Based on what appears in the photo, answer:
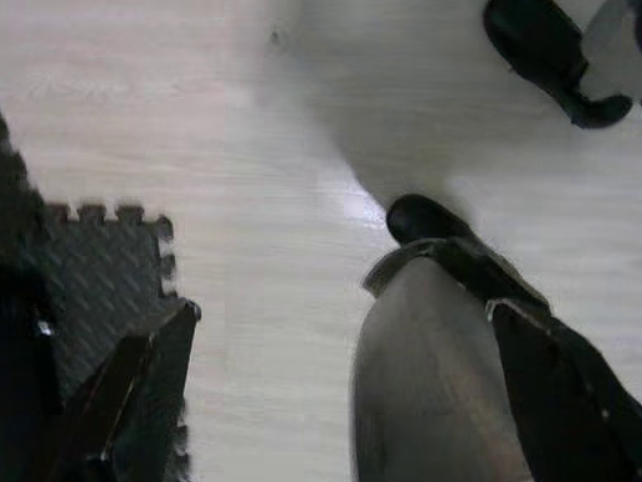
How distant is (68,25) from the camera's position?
561mm

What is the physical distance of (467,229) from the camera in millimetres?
570

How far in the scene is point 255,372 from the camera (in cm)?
68.3

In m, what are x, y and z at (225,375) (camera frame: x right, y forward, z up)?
(-0.131, 0.688, -0.184)

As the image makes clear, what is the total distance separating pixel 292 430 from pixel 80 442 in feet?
2.249

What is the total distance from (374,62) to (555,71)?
0.180 meters

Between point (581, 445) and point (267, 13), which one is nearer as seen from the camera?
point (581, 445)

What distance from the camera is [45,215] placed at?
62.8 cm

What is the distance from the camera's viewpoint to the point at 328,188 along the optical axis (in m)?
0.594

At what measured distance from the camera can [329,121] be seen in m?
0.567

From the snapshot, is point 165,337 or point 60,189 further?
point 60,189

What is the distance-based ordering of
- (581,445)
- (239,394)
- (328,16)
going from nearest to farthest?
(581,445)
(328,16)
(239,394)

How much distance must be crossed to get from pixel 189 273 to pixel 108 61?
271 millimetres

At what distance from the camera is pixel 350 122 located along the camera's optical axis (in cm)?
56.6

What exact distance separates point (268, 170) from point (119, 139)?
0.184 meters

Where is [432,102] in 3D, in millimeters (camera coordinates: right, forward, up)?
(122, 551, 152)

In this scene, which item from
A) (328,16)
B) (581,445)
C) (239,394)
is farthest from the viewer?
(239,394)

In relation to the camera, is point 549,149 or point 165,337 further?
point 549,149

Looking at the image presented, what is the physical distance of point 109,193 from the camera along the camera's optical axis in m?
0.618

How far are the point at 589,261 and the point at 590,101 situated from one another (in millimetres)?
198

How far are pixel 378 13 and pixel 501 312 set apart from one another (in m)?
0.490

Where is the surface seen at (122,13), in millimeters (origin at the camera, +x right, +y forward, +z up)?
(-223, 554, 256)

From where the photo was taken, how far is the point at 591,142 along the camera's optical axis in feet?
1.802
